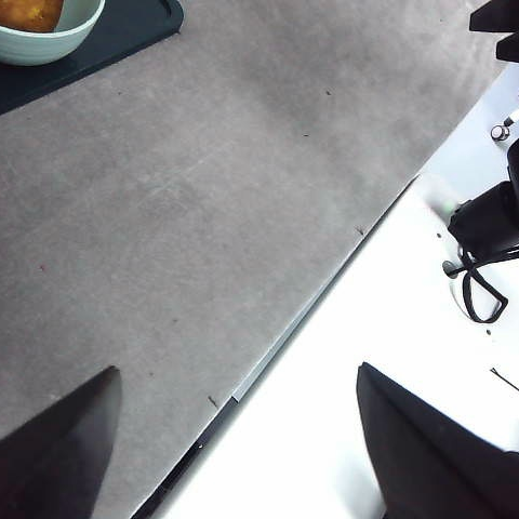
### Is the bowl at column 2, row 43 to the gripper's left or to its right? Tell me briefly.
The bowl lies to the gripper's left.

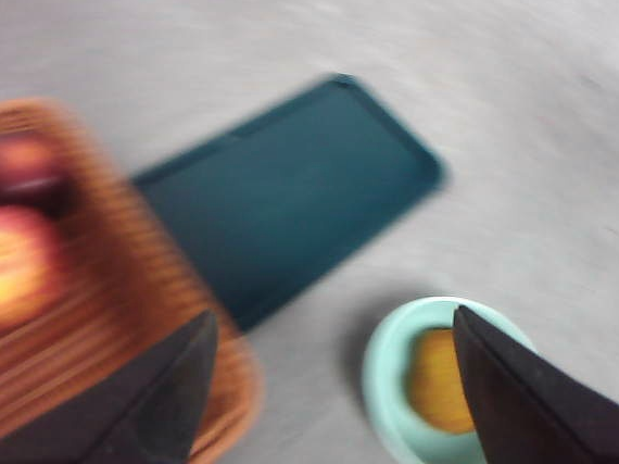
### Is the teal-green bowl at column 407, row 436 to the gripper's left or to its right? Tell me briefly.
The teal-green bowl lies to the gripper's right.

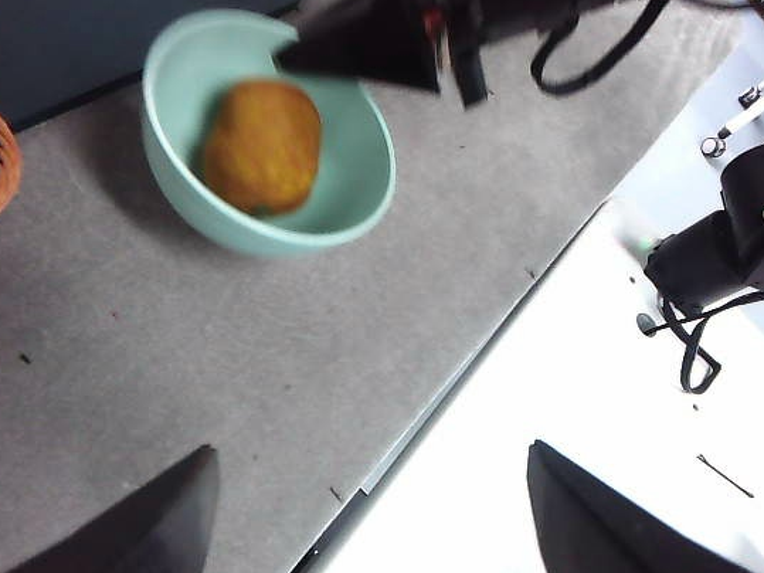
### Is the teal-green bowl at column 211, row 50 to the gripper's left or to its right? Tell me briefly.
The teal-green bowl lies to the gripper's left.

